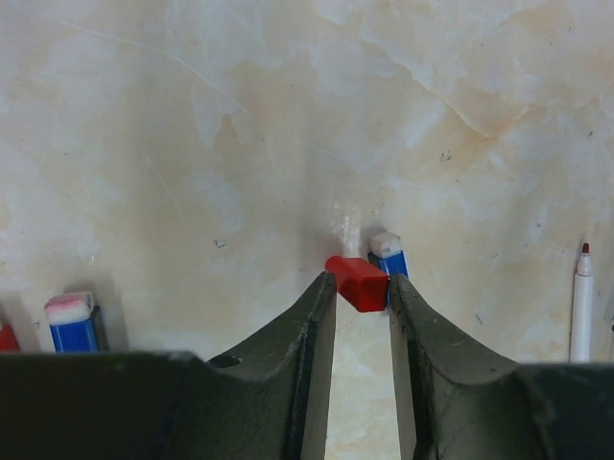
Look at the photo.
Straight-line range from the fingertips to the short red plastic cap at column 362, row 280: 7 millimeters.
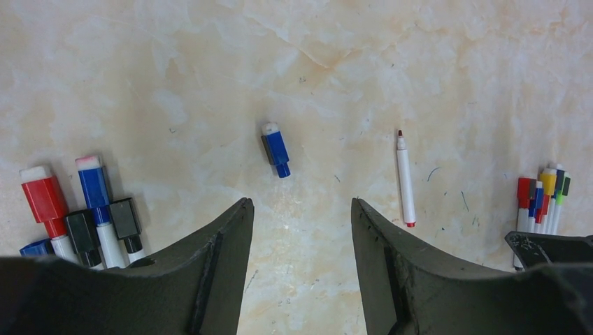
Straight-line range from the fingertips to the red cap at column 42, row 190: 144 millimeters.
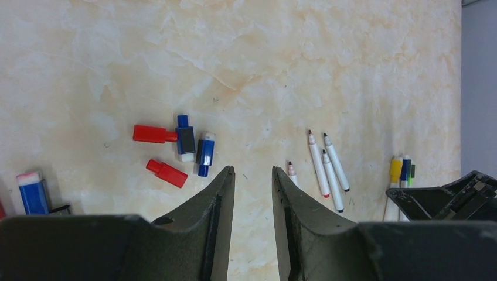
Straight-line range from the fingertips to the thin white pen barrel at column 330, row 148: 194 millimeters.
